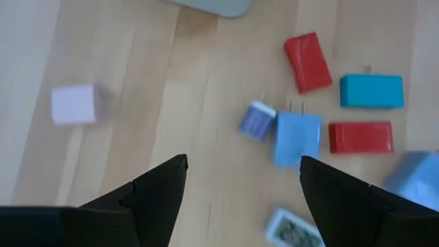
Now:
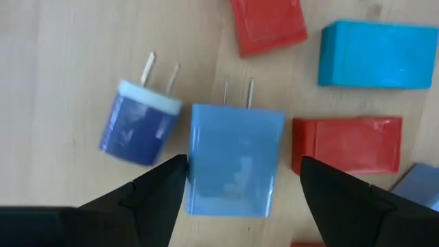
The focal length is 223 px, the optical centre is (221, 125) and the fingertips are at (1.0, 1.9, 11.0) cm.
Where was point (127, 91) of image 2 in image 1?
[255, 104]
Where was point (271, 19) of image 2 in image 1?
[313, 74]
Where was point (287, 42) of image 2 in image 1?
[322, 85]
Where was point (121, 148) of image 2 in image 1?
[252, 130]
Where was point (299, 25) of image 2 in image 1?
[327, 77]
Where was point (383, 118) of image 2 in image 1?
[379, 122]
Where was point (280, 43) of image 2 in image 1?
[318, 86]
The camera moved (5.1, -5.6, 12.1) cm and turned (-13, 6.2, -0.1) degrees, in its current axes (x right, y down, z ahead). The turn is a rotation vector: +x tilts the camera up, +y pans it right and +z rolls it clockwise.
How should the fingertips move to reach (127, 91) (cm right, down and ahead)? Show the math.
In image 1: (255, 104)
Lens distortion: small
Corrected for the turn = (255, 104) rotated by (13, -6.2, 0.1) degrees = (232, 51)
Shift in x = 232 - 127 = 105 px
Pixels from centre = 232 - 221 = 11 px
Depth = (focal length * move right - pixels from centre * move ahead) / shift = (223 * 5.1 - 11 * 12.1) / 105 = (1137.3 - 133.1) / 105 = 1004.2 / 105 = 9.6 cm
Right of the camera = (x - centre x) * depth / focal length = (127 - 221) * 9.6 / 223 = -4.0 cm
Down from the camera = (y - centre y) * depth / focal length = (91 - 125) * 9.6 / 223 = -1.5 cm
From the fingertips = (right, down, depth) - fingertips = (-4.0, -1.5, 9.6) - (1.0, 1.9, 11.0) = (-5.0, -3.4, -1.4) cm
Would the fingertips close on that exact spot? no
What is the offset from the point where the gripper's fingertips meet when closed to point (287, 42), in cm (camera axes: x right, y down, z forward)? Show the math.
In image 1: (322, 85)
Lens distortion: small, but there's too little parallax to triangulate reliably
Depth by eye ~ 11.6 cm
Right of the camera = (x - centre x) * depth / focal length = (287 - 221) * 11.6 / 223 = 3.4 cm
Down from the camera = (y - centre y) * depth / focal length = (42 - 125) * 11.6 / 223 = -4.3 cm
From the fingertips = (right, down, depth) - fingertips = (3.4, -4.3, 11.6) - (1.0, 1.9, 11.0) = (2.4, -6.2, 0.6) cm
Would the fingertips close on that exact spot? no
